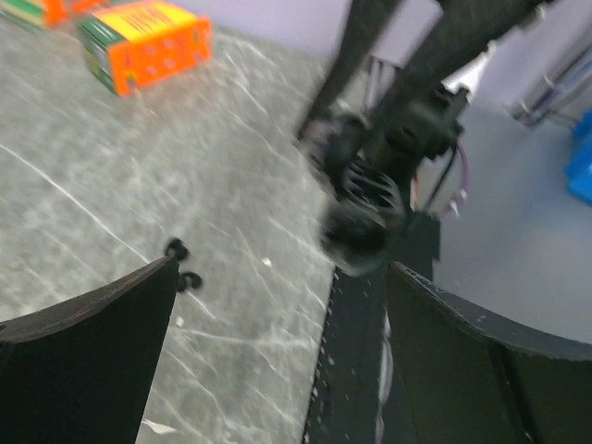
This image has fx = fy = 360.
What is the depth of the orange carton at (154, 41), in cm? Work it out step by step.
True span ≈ 17.8 cm
Opposite edges: (85, 60), (211, 26)
Span in the image = √((211 - 85)² + (60 - 26)²) = 131 px
Distance = focal length · true span / span in the image = 360 · 17.8 / 131 = 48.9 cm
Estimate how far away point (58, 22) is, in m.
0.544
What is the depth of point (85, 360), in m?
0.085
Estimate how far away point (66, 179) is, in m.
0.396
